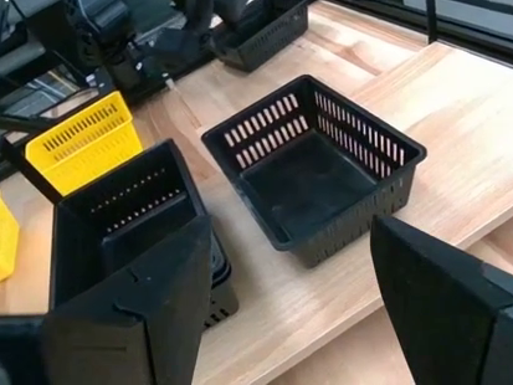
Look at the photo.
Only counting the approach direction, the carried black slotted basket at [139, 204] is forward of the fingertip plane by 228mm.
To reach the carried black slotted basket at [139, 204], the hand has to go left.
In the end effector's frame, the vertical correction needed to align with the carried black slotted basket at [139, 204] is 105mm down.
